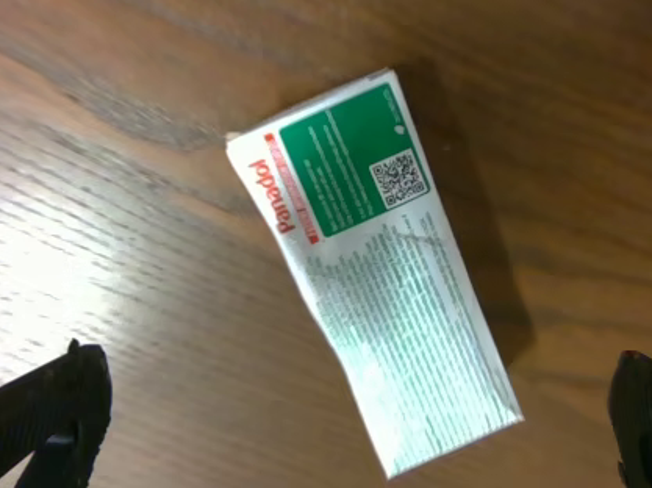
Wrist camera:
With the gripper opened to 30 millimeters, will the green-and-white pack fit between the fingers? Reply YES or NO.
NO
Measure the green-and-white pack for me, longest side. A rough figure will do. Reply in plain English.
At its longest, the green-and-white pack measures roughly 118 millimeters.
